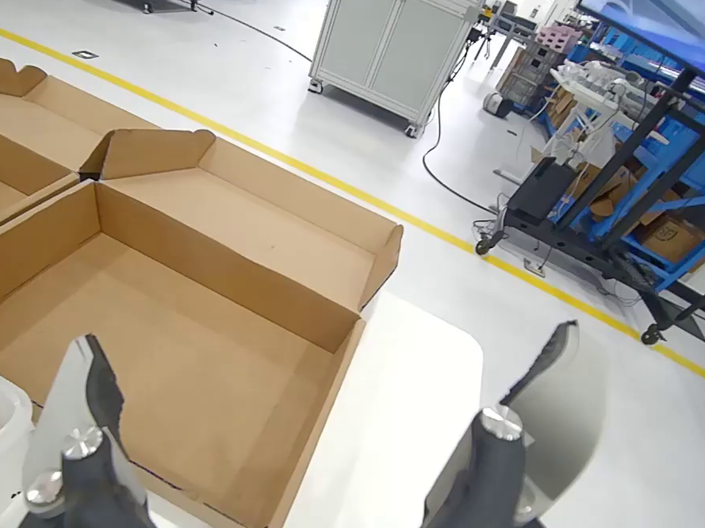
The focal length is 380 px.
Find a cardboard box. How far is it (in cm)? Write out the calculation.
Location: (668, 237)
Edges: (657, 254), (681, 218)
Span in the image = √((681 − 657)² + (254 − 218)²) = 43 px
True span ≈ 21.1 cm
Distance from the camera = focal length × true span / span in the image = 380 × 21.1 / 43 = 186.5 cm
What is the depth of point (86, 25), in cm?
237.9
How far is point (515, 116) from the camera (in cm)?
373.6
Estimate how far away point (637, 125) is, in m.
1.543
